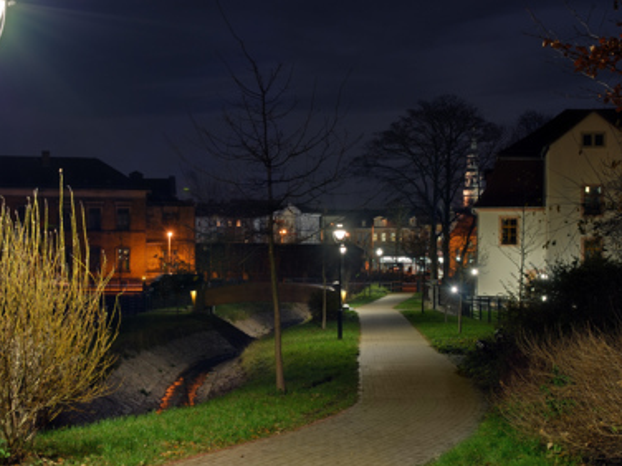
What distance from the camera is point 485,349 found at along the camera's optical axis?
1870 cm

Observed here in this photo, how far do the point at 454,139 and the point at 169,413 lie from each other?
3723 centimetres

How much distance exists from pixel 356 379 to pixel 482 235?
29575mm

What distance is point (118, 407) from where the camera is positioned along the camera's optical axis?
23.9m

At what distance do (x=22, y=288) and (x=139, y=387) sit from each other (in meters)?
18.5

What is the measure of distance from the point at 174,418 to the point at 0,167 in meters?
61.2

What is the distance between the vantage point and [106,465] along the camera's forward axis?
31.0 ft

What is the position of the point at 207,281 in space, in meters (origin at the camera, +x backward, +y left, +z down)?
(-47.67, 5.73, 2.70)

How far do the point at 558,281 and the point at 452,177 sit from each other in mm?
32105

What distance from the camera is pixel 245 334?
44259 mm

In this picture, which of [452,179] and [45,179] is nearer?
[452,179]

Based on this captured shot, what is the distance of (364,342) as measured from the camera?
90.3 ft

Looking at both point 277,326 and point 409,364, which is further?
point 409,364

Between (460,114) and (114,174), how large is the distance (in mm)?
34242

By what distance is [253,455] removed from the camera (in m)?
10.3

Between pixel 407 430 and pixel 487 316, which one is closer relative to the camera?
pixel 407 430

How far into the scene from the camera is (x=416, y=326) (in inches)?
1348

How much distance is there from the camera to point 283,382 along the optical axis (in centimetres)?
1686

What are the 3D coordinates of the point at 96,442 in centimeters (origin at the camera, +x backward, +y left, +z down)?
(-1079, 272, 265)

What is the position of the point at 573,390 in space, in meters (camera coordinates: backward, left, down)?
(-8.30, -2.48, 1.50)

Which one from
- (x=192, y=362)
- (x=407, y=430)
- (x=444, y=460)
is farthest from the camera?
(x=192, y=362)

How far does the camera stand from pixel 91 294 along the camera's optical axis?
1059 cm

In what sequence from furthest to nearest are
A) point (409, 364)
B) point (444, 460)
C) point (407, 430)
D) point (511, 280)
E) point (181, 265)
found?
point (181, 265), point (511, 280), point (409, 364), point (407, 430), point (444, 460)
